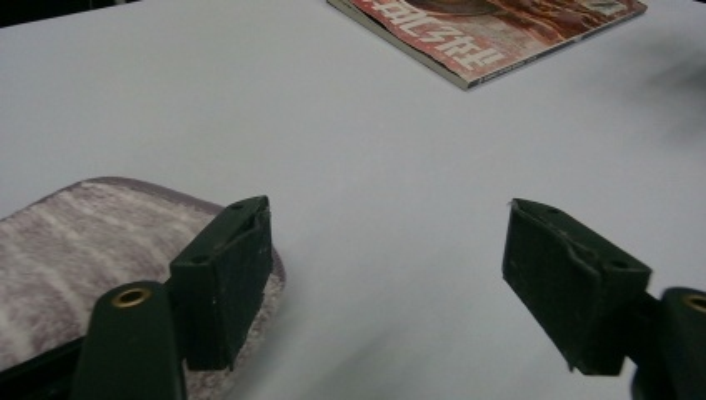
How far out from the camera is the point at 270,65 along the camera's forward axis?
27.4 cm

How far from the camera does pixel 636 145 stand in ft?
0.742

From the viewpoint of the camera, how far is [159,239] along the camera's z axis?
14.2 centimetres

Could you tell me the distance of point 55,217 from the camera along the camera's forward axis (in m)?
0.139

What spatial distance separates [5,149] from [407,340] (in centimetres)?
24.3

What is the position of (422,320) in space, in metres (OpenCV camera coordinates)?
(0.028, 0.049, 0.147)

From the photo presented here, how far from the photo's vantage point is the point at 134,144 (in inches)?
8.30

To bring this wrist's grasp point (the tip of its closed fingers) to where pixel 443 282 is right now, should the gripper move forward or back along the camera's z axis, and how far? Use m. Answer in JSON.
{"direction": "forward", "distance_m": 0.045}

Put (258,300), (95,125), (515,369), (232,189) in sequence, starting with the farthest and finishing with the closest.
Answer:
1. (95,125)
2. (232,189)
3. (515,369)
4. (258,300)

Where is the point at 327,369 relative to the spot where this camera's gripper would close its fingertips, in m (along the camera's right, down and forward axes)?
(-0.019, 0.055, 0.020)

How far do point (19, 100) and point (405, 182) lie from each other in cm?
25.6

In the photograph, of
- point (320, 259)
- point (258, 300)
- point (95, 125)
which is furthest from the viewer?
point (95, 125)

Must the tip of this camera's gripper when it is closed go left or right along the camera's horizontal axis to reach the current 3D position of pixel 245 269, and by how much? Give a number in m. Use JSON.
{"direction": "left", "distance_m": 0.034}

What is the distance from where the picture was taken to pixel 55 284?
129 millimetres

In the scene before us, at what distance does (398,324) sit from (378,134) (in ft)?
0.396

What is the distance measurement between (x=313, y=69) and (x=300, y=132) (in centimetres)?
7.6

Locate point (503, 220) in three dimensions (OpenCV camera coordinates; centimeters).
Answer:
(7.6, 1.0, 18.2)

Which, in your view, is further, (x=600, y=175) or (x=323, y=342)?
(x=600, y=175)

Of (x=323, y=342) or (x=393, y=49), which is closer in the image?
(x=323, y=342)

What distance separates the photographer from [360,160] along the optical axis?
20.8 cm

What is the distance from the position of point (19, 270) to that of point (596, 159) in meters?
0.286

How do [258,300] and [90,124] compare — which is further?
[90,124]

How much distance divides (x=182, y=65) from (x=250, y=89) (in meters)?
0.063

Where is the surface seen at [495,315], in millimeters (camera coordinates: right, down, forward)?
(59, 48, 149)

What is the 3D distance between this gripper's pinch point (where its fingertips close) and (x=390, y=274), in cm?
5.4

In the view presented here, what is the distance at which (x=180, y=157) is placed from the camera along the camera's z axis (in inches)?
8.08

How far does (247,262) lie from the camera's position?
3.24 inches
